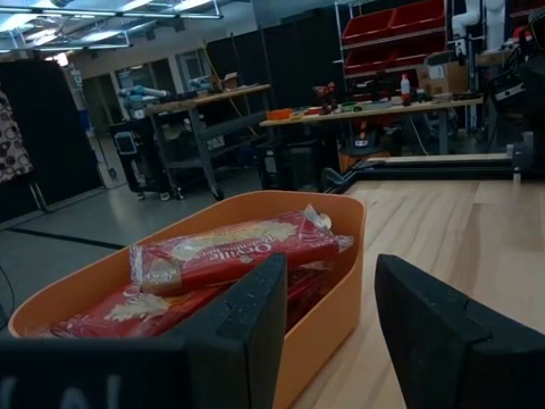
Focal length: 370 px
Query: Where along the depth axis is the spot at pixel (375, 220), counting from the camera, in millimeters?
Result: Looks like 635mm.
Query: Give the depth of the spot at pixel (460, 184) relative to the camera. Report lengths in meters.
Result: About 0.712m.
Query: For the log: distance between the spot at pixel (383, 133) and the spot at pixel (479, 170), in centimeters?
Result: Best guess: 263.2cm.
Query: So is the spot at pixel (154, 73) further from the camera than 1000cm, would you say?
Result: no
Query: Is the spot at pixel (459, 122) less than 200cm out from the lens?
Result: no
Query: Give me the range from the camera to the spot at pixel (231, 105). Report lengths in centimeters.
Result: About 407.9cm.
